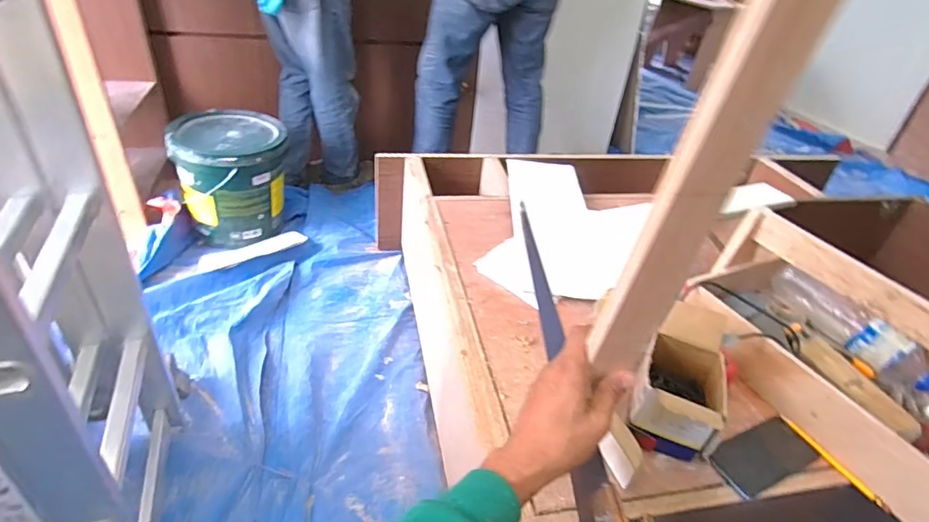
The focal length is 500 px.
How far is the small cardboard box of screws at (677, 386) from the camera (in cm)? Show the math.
Opposite edges: (683, 301), (684, 447)
Real size ≈ 20.1 cm
Apparent size = √((684 − 683)² + (447 − 301)²) = 146 px
Distance from the camera = focal length × real size / apparent size = 500 × 20.1 / 146 = 68.8 cm
